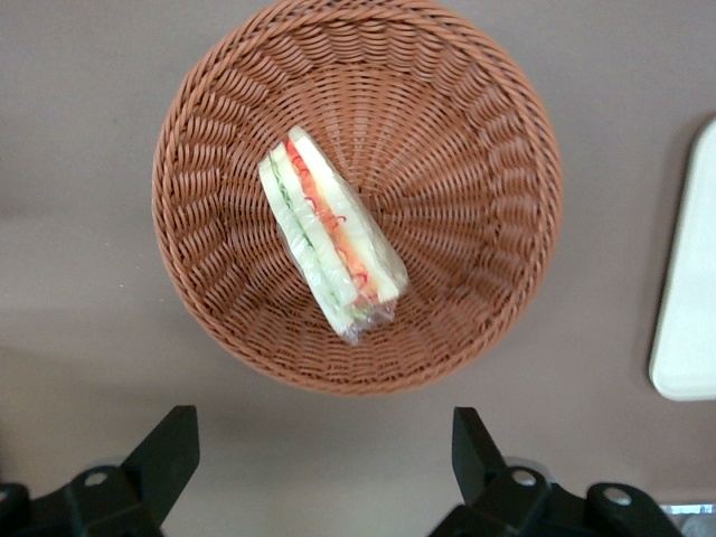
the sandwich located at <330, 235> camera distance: 10.7 in
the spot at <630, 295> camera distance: 15.4 in
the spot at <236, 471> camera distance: 17.9 in
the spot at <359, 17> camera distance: 10.4 in
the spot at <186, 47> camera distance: 12.6 in
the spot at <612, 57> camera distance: 12.8 in
